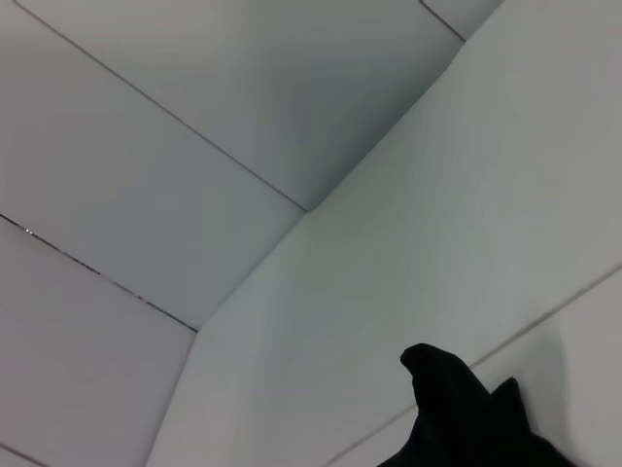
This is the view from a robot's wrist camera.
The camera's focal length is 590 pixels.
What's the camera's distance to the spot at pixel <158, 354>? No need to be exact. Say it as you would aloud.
One hundred sixteen centimetres
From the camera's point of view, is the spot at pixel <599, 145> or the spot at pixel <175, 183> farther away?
The spot at pixel <175, 183>
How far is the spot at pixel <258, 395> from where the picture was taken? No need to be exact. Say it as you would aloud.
Seventy-six centimetres
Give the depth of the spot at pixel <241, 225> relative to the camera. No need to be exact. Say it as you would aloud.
One hundred eleven centimetres
